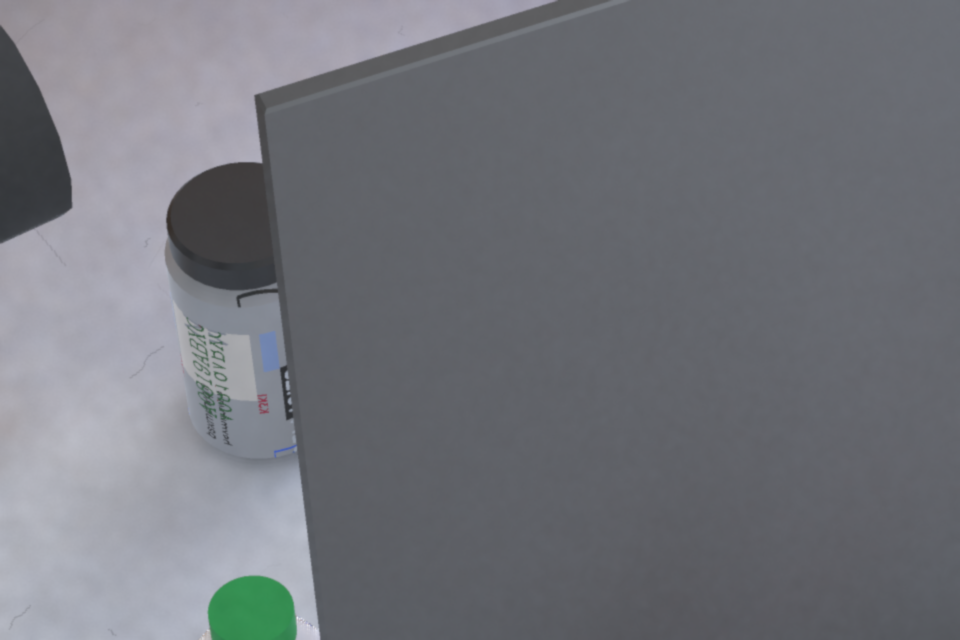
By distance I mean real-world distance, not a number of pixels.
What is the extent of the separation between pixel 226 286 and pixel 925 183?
0.365 metres

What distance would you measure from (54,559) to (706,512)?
0.355 metres

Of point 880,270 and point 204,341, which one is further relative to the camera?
point 204,341

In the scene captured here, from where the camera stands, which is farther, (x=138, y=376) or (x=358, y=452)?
(x=138, y=376)

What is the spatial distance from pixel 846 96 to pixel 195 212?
399mm

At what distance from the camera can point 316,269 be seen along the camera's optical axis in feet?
3.068

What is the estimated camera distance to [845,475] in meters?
1.102

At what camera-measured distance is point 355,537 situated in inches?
40.35

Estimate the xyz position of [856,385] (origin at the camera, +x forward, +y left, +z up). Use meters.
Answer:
(1.070, -0.117, -0.020)

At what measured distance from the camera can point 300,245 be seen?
926mm

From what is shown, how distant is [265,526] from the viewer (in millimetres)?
1355

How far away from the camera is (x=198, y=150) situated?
1.494 m

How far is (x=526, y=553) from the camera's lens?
1064 mm

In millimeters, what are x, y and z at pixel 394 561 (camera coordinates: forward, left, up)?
(1041, 26, -73)

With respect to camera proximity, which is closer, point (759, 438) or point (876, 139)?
point (876, 139)

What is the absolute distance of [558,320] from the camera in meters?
0.991

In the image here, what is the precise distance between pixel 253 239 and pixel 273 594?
0.165m

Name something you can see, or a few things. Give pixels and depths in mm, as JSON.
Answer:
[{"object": "jar", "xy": [229, 312], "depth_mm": 1305}]
